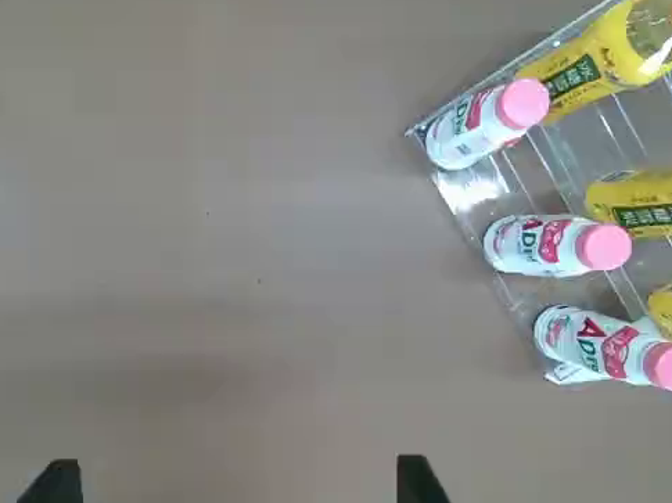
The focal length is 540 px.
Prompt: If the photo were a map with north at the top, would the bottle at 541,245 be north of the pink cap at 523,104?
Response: No

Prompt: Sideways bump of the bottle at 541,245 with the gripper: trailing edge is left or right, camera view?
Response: Left

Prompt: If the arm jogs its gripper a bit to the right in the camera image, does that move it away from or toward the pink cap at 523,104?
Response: Toward

